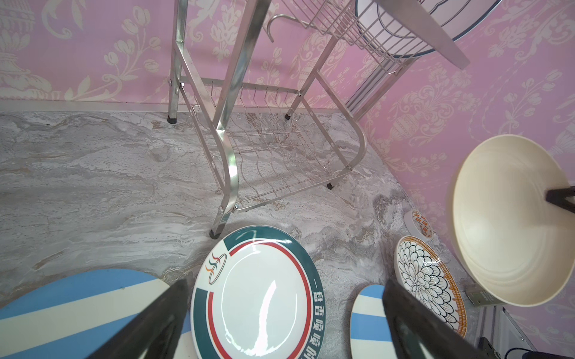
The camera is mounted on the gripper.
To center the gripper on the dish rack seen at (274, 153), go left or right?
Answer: left
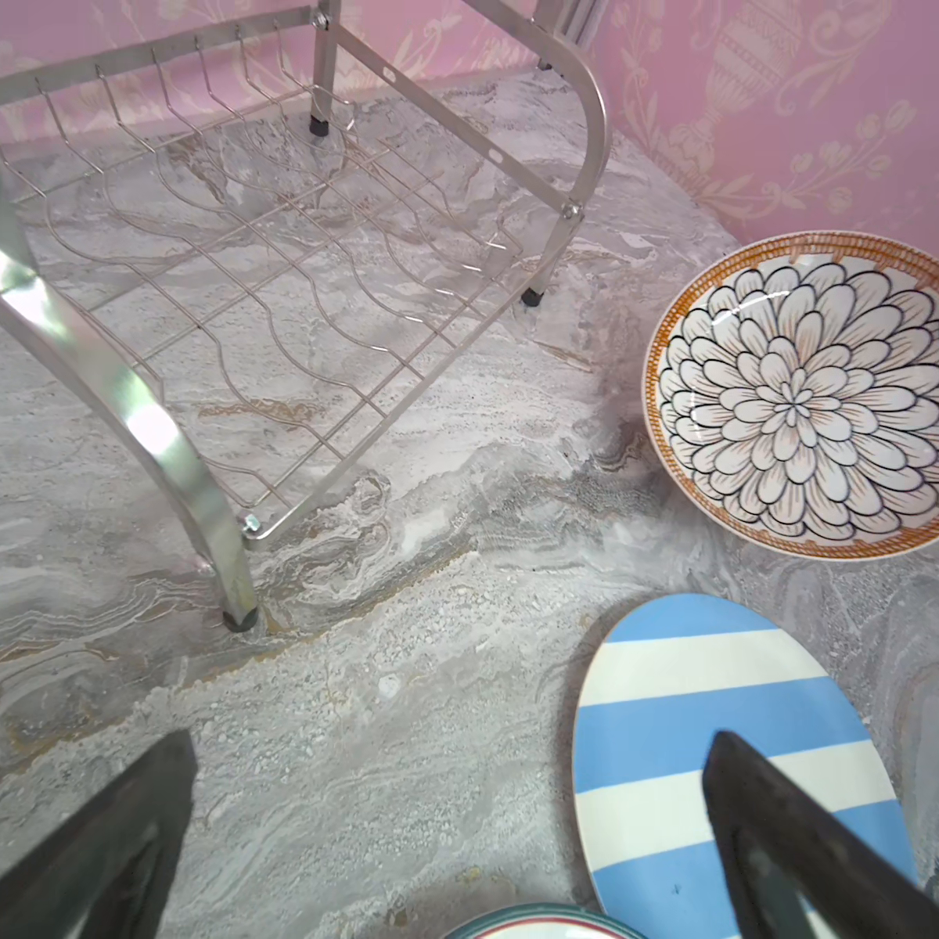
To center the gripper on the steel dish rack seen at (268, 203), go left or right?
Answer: left
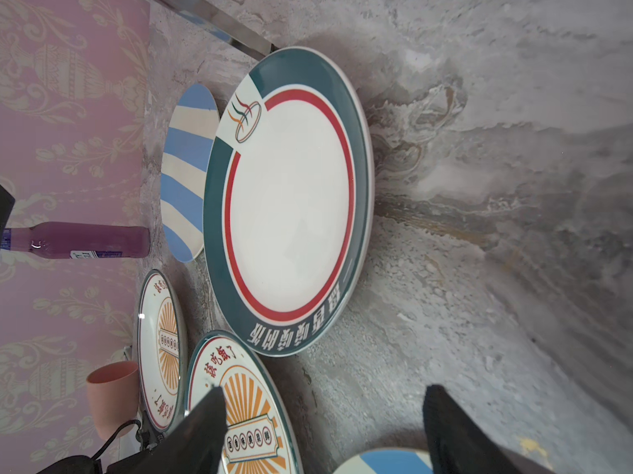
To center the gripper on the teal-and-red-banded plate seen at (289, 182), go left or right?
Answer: left
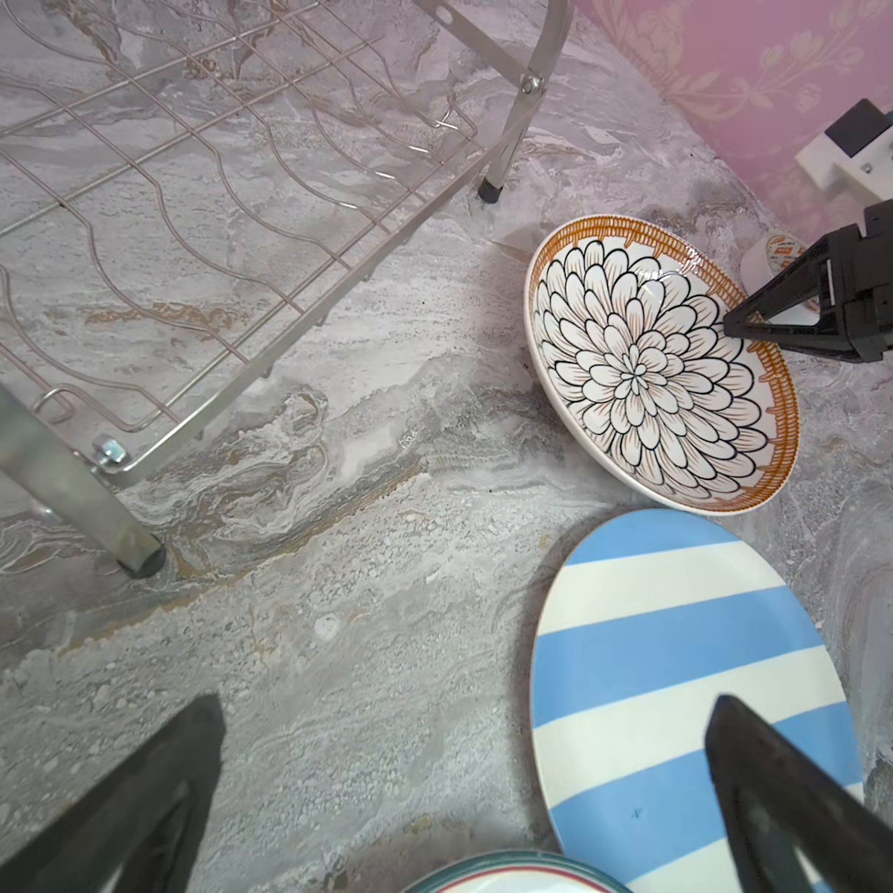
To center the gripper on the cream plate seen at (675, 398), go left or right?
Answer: right
